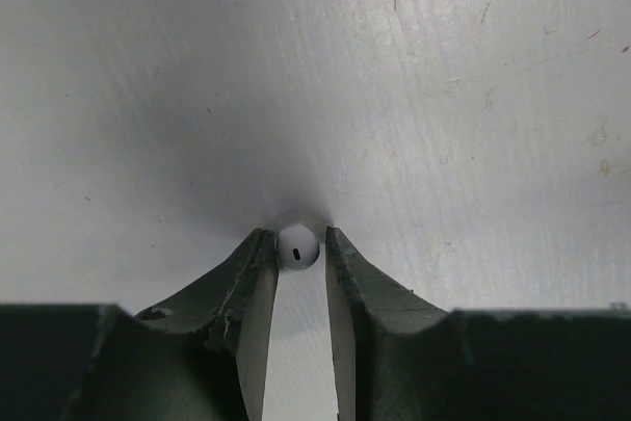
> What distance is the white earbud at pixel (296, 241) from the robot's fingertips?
0.6 cm
